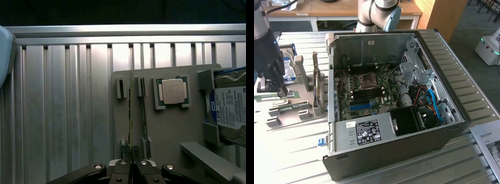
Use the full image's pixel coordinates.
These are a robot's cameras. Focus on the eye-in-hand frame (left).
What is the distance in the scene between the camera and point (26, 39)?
10.95 inches

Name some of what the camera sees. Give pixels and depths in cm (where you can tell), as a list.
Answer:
- grey holder [169, 134]: 27.6 cm
- ram [130, 114]
- CPU [173, 91]: 26.4 cm
- hard drive [230, 105]: 21.4 cm

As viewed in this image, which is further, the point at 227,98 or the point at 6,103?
the point at 6,103

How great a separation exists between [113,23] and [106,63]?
0.97 metres

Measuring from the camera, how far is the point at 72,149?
10.84 inches

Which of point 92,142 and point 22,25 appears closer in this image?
point 92,142

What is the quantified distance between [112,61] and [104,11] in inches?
40.46

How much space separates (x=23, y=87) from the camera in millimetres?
277

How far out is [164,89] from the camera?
26.4 cm

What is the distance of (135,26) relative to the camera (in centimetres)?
28.8

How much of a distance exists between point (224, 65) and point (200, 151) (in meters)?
0.17

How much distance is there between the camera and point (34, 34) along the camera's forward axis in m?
0.28

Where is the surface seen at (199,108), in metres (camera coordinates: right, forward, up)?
(0.143, 0.279, -0.027)

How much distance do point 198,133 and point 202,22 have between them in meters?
1.18

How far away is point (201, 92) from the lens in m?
0.28

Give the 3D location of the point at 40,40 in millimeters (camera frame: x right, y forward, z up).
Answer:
(-153, 279, 100)

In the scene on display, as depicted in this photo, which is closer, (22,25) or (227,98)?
(227,98)

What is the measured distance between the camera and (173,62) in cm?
28.9
